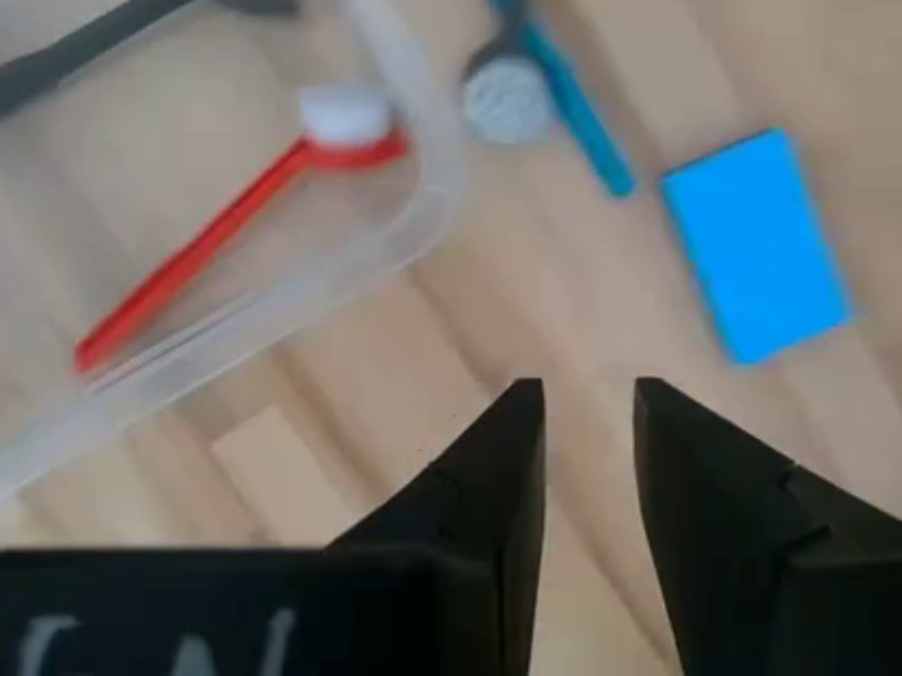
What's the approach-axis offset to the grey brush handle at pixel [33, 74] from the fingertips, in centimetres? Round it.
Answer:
Around 24 centimetres
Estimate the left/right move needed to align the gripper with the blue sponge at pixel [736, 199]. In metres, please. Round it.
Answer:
Right 0.09 metres
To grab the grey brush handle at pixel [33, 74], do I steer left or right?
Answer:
Left
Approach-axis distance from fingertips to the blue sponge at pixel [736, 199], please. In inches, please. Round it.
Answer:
Around 9 inches
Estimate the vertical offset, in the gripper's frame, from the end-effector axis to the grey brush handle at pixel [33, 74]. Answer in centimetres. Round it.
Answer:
Up 4 centimetres
